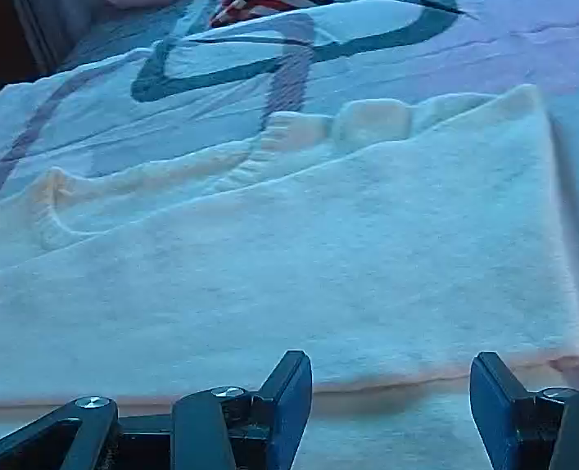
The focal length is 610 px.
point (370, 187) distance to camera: 0.277 m
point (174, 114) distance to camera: 0.412 m
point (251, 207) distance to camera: 0.293 m
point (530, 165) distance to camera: 0.249 m
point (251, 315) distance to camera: 0.242 m
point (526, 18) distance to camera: 0.360 m
